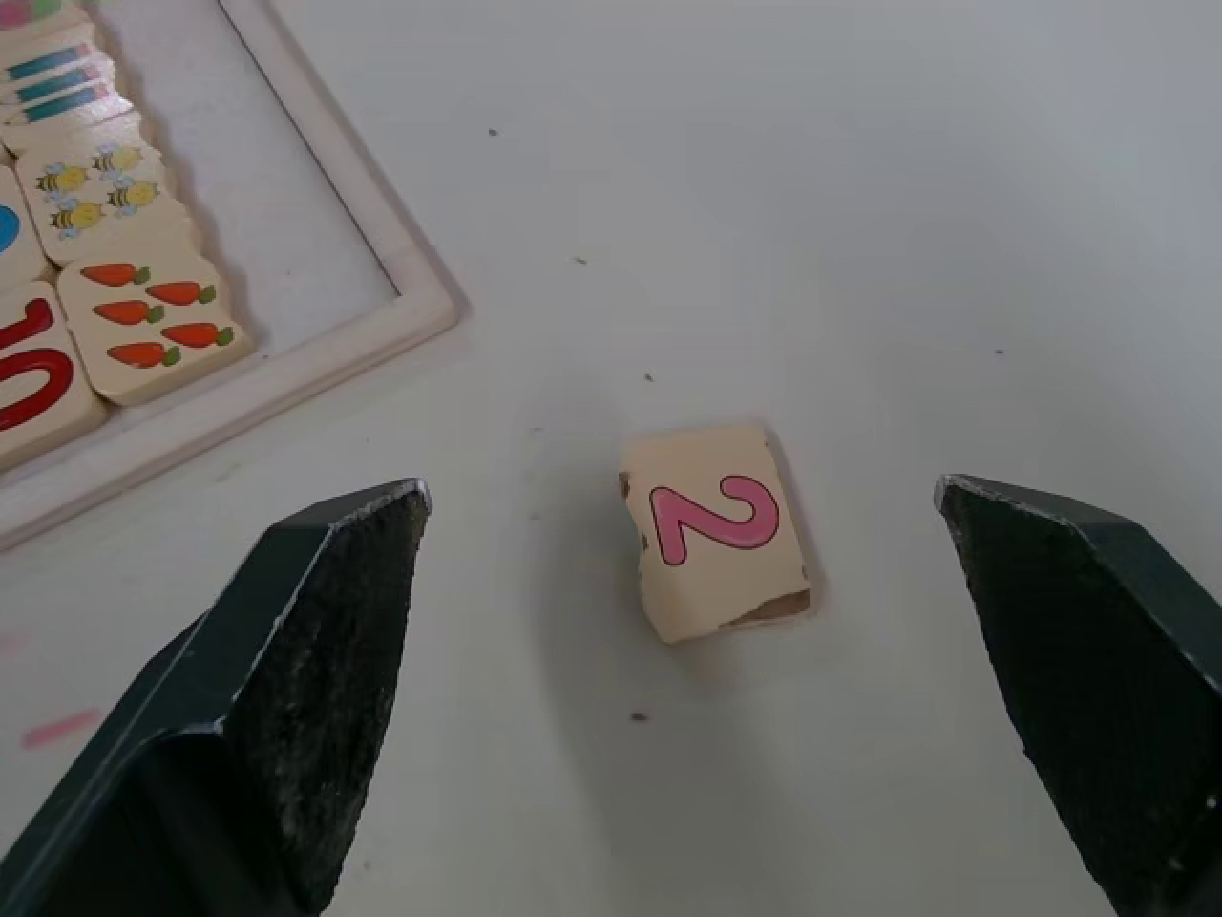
Operator: right or left: where does the puzzle board @ <329, 304> have to go to get to the tile?
1: right
2: left
Robot: 1
Operator: To get the puzzle board @ <329, 304> to the tile, which way does it have to go in the frame: down or up?
1: down
2: up
Robot: 1
Operator: Robot gripper fingers open to 1 cm: is the tile too wide to fit between them?
1: No
2: Yes
Robot: 2
